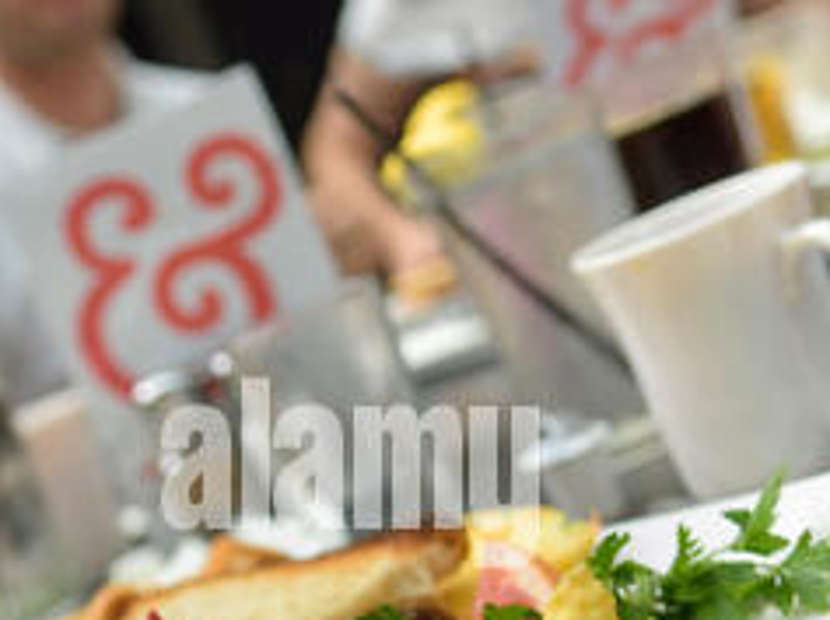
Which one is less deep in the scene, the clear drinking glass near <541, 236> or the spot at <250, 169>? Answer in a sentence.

Weighing the clear drinking glass near <541, 236> against the spot at <250, 169> for camera distance, the nearer is the clear drinking glass near <541, 236>.

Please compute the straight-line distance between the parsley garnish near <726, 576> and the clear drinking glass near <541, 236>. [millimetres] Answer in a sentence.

A string stretched from the parsley garnish near <726, 576> to the clear drinking glass near <541, 236> would measure 315 millimetres.

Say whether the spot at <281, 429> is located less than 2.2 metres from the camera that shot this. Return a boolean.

true

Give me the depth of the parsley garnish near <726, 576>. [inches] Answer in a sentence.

Measured from the camera, the parsley garnish near <726, 576> is 28.1 inches away.

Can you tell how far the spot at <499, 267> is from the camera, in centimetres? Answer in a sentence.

In camera coordinates, the spot at <499, 267> has a depth of 98.6 centimetres.

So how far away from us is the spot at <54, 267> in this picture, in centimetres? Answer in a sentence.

Seen from the camera, the spot at <54, 267> lies at a depth of 115.9 centimetres.

